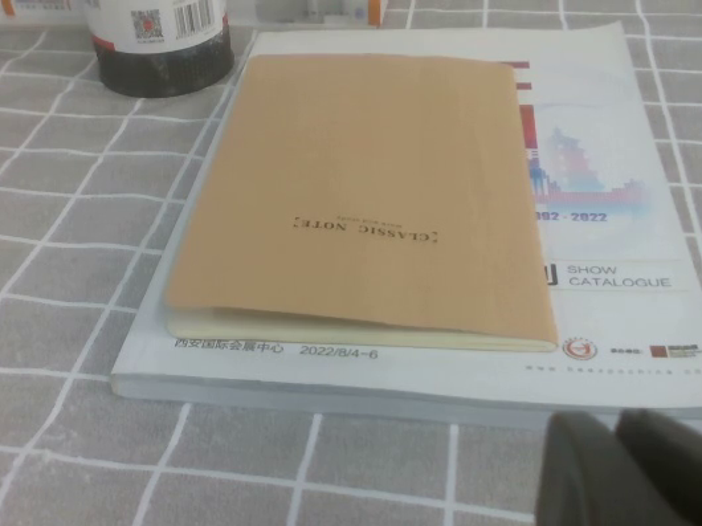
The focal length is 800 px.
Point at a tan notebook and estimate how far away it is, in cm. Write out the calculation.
Pixel: (364, 215)
Edges: (200, 193), (532, 206)
Apparent span = √((532 − 200)² + (206 − 193)²) = 332 px
Physical span ≈ 14.1 cm
Distance = focal length × physical span ÷ apparent span = 800 × 14.1 ÷ 332 = 34.0 cm
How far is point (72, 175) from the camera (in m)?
0.416
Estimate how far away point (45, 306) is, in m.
0.340
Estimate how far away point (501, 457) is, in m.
0.268
